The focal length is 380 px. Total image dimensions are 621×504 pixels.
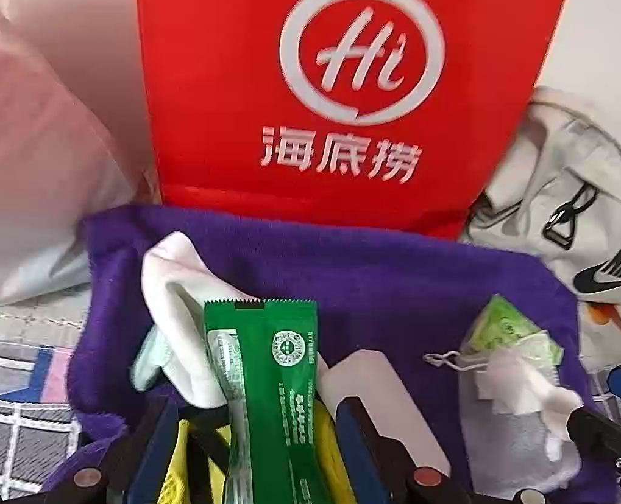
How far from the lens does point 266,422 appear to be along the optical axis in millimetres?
146

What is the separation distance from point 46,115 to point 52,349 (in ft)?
0.47

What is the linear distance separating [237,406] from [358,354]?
61 mm

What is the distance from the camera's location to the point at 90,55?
9.08 inches

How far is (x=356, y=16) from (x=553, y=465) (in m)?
0.29

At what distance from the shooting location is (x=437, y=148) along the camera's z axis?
0.720 feet

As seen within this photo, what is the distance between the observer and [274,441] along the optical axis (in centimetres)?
14.4

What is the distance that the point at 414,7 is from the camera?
15.3 centimetres

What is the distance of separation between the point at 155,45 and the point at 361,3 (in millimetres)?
103

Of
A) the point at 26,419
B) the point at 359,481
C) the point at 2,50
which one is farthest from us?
the point at 26,419

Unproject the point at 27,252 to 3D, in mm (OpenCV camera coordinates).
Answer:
(-161, -6, 172)

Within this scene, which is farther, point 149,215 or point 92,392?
point 149,215

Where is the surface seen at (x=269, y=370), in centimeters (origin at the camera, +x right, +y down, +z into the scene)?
(-1.7, 5.2, 15.7)

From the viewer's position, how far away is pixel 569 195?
0.26 m

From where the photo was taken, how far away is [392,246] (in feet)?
0.86

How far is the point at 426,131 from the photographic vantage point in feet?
0.69

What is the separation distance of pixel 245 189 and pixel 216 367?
12.5 cm

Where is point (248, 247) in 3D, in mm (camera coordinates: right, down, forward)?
(-41, -3, 246)

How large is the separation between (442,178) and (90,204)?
22.4 centimetres

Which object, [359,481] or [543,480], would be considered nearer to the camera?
[359,481]

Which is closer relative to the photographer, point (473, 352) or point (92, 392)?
point (92, 392)

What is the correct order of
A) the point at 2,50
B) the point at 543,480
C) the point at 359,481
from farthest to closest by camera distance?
the point at 543,480, the point at 2,50, the point at 359,481

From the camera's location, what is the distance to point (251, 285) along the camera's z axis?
0.24 meters
